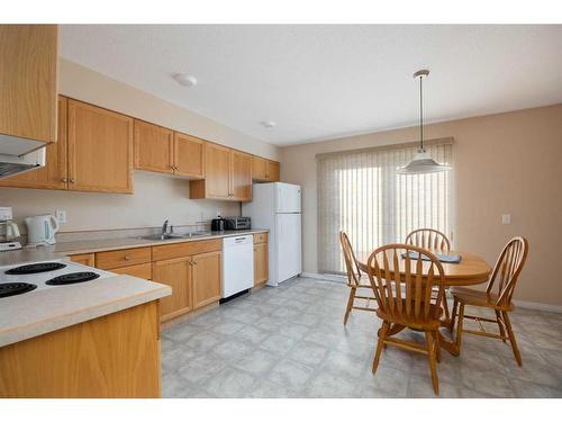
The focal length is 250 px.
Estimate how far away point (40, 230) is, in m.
1.967
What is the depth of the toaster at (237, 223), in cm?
369.9
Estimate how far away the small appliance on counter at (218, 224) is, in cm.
360.2
